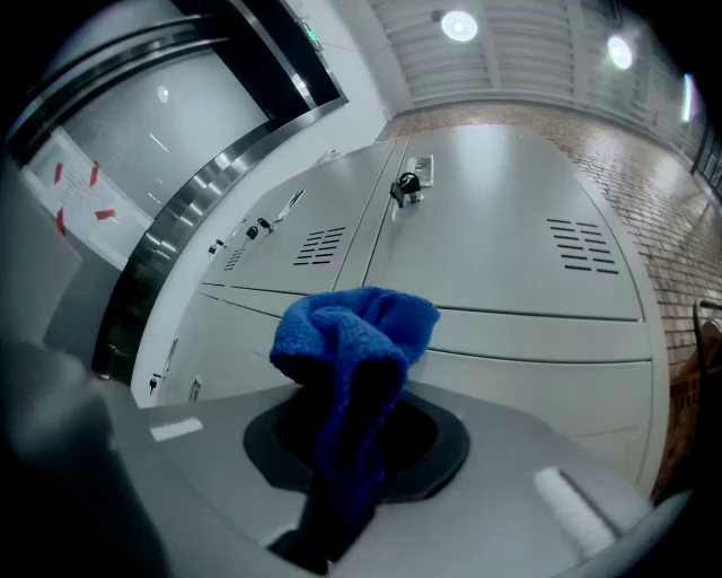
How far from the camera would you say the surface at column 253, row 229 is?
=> Maybe 292 mm.
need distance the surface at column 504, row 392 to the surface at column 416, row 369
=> Estimated: 58 mm.
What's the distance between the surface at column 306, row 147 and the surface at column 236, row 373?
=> About 1182 mm apart.
